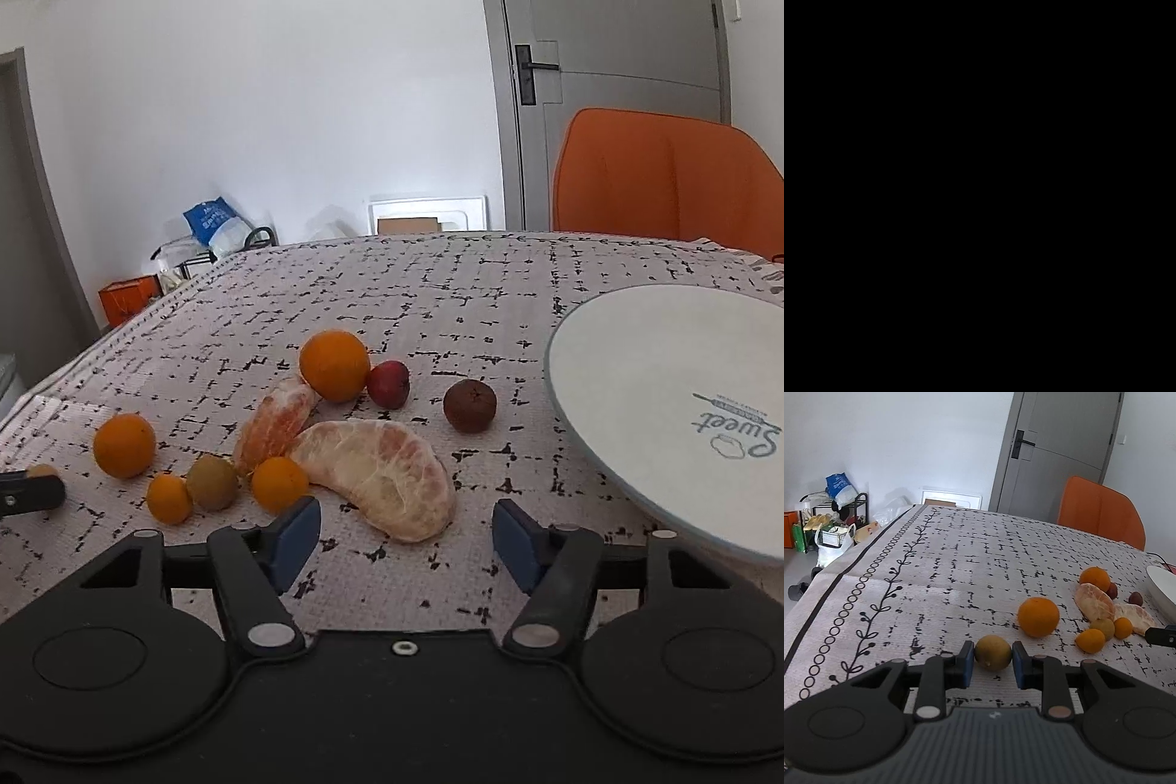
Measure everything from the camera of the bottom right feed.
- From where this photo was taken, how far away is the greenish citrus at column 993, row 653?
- Roughly 0.141 meters from the viewpoint.
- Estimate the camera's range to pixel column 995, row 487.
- It's roughly 1.610 meters from the lens.
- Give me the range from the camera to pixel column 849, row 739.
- Looks like 0.042 meters.
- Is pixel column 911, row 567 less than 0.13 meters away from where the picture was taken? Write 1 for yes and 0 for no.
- 0
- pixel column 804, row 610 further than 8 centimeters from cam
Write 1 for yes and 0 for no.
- 1
